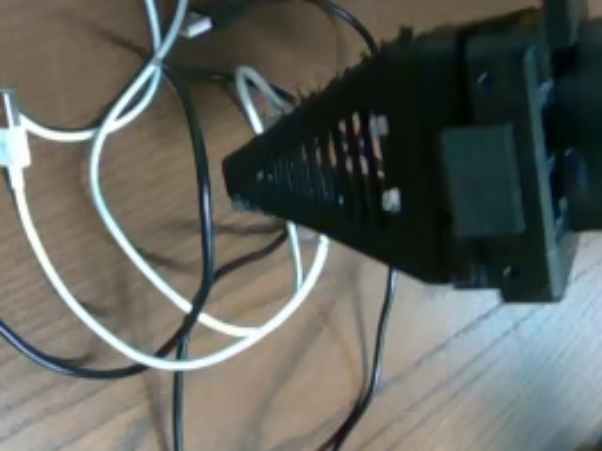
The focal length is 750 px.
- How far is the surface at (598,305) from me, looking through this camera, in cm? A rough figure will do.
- 51 cm
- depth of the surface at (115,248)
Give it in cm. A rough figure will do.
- 27 cm
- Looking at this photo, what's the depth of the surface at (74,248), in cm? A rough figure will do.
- 26 cm
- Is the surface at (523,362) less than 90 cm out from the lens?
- Yes
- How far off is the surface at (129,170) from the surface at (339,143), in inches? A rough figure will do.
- 4 in
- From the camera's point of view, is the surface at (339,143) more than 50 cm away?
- No
